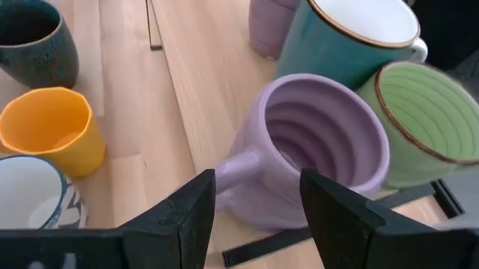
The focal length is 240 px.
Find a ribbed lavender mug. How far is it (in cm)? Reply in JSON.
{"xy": [311, 128], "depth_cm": 18.1}
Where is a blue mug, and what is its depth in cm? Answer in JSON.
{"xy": [352, 34], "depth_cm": 16.2}
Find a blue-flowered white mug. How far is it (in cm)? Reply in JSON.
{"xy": [42, 205], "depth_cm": 23.2}
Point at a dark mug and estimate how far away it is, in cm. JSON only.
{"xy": [39, 56], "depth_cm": 31.0}
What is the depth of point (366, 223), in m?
0.061
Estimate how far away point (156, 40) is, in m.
0.494
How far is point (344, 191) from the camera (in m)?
0.081
